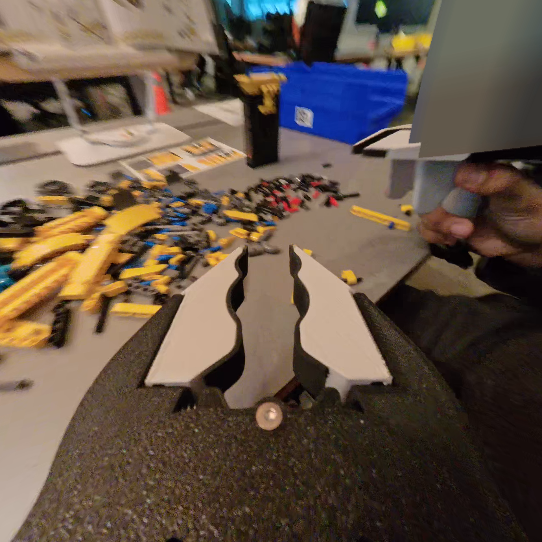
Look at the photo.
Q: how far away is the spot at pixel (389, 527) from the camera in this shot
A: 3.8cm
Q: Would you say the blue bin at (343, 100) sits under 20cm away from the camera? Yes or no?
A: no
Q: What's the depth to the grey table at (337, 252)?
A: 24.9cm
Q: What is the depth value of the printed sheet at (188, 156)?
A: 42.8cm
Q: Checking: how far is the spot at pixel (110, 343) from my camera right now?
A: 17.4cm
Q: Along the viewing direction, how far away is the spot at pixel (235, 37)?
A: 377.5cm
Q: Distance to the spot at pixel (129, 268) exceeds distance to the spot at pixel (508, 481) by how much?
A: 10.5cm
